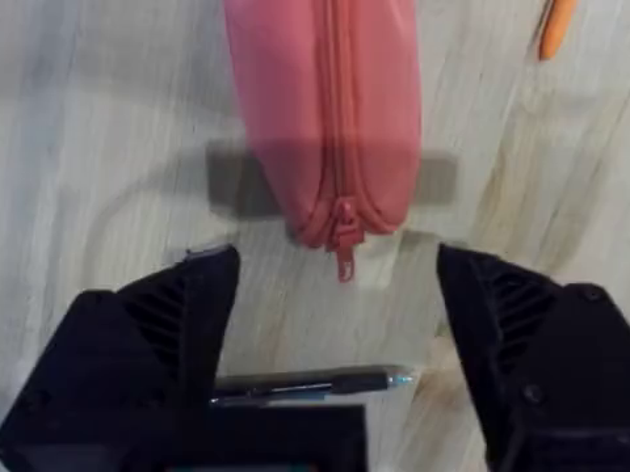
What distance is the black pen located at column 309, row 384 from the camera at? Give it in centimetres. 29.1 centimetres
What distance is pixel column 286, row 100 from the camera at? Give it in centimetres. 17.9 centimetres
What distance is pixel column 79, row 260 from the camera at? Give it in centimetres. 27.1 centimetres
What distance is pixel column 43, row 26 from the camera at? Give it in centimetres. 24.1 centimetres
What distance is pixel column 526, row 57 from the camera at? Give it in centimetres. 25.7 centimetres
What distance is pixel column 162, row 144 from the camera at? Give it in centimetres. 25.8 centimetres
